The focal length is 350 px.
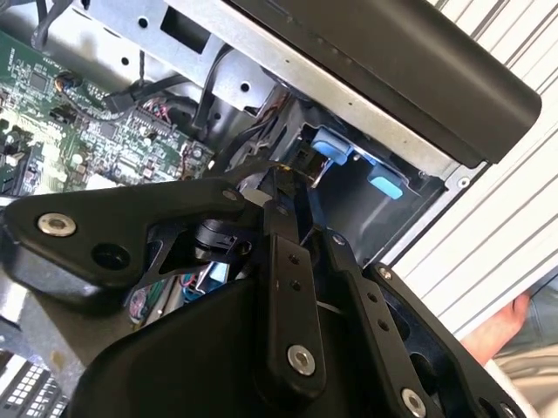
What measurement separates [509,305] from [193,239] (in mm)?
602

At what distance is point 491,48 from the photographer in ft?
0.90

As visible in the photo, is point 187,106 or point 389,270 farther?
point 187,106

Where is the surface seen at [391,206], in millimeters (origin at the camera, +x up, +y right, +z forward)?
(1, 63, 191)

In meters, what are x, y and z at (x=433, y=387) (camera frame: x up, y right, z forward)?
(-0.047, 0.041, 0.090)

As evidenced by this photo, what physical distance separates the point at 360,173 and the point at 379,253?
76 mm

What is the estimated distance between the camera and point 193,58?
0.19 metres

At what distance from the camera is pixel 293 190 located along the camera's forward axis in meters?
0.14

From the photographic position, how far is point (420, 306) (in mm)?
106

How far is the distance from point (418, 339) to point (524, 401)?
654 millimetres

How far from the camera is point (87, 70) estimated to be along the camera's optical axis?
27.3 centimetres

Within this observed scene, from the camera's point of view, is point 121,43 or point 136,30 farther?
point 121,43

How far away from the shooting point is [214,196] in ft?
0.34

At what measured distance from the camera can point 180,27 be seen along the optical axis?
182 millimetres

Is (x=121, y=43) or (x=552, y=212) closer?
(x=121, y=43)

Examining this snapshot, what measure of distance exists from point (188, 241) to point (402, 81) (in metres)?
0.09

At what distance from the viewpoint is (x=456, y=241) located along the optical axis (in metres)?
0.36
